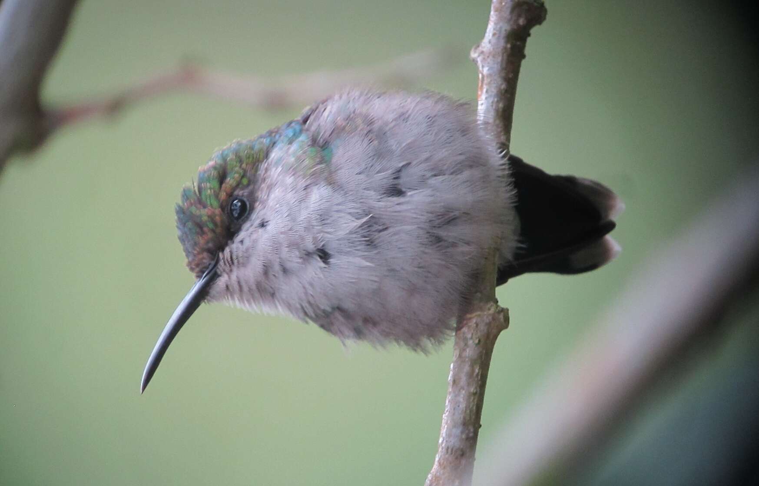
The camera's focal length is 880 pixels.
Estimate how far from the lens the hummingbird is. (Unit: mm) 107 mm
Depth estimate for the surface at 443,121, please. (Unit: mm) 115 mm
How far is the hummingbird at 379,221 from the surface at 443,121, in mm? 18 mm
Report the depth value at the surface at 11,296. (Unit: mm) 118 mm
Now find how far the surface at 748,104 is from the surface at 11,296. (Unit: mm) 105 mm
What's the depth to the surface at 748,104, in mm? 123 mm
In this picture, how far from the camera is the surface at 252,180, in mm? 114 mm
